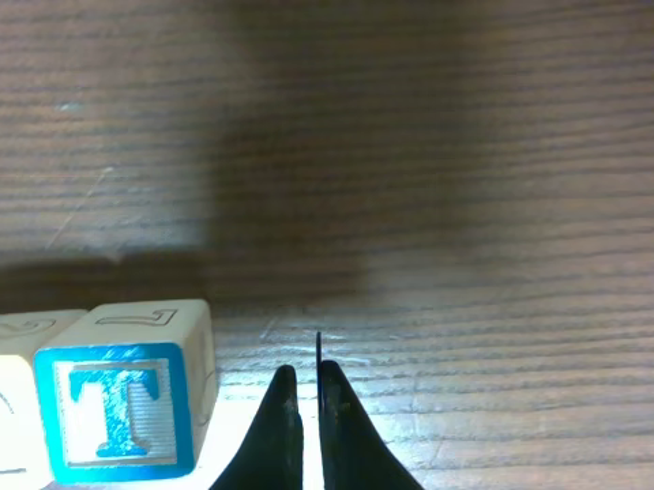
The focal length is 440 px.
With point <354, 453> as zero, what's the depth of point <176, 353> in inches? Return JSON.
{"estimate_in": 0.9}
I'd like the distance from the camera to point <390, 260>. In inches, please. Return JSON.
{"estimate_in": 4.6}
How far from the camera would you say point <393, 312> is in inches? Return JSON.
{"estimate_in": 4.7}
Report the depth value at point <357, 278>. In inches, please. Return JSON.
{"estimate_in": 4.6}
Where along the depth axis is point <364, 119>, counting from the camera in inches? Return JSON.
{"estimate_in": 4.4}
